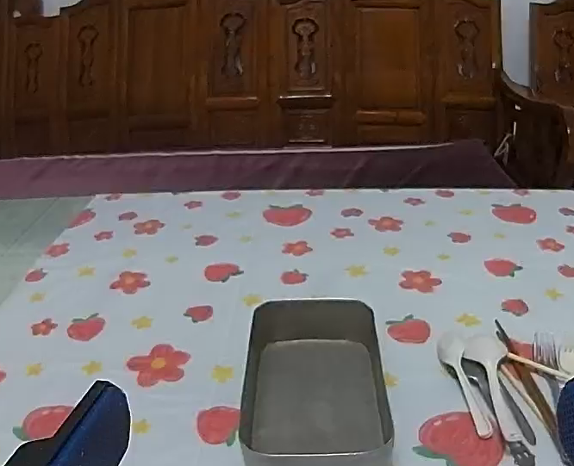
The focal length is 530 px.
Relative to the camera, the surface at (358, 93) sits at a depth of 152.6 centimeters.
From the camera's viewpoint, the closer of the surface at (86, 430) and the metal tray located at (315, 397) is the surface at (86, 430).
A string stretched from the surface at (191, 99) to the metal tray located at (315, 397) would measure 126.1 centimeters.
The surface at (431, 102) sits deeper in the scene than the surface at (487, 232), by 72.4 centimeters.
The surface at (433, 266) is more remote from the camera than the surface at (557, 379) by 22.3 centimeters.
